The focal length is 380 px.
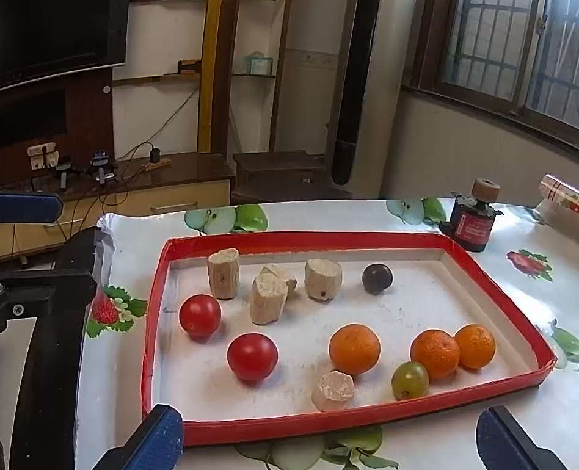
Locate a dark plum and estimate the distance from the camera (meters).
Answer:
(378, 278), 0.329 meters

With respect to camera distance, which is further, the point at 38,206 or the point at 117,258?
the point at 117,258

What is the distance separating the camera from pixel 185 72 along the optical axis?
190.9cm

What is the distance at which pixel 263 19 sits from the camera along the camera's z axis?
1893 mm

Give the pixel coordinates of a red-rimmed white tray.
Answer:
(154, 322)

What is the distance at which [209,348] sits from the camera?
261mm

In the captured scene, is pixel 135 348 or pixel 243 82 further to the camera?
pixel 243 82

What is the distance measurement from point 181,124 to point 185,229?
6.111ft

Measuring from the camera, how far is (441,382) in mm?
242

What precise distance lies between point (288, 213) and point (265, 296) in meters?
0.182

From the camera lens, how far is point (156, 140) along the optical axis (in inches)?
81.27

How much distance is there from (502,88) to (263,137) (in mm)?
1378

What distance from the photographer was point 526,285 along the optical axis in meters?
0.379

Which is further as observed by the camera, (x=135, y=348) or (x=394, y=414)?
(x=135, y=348)

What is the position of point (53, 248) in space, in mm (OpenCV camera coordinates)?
(-1221, 12, 1671)

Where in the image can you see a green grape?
(410,378)

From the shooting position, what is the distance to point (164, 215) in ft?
1.342

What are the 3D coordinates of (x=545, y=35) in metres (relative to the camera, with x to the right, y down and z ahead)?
(1.143, -1.021, 1.293)

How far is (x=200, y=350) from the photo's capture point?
0.258m

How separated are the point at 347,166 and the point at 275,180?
0.618m
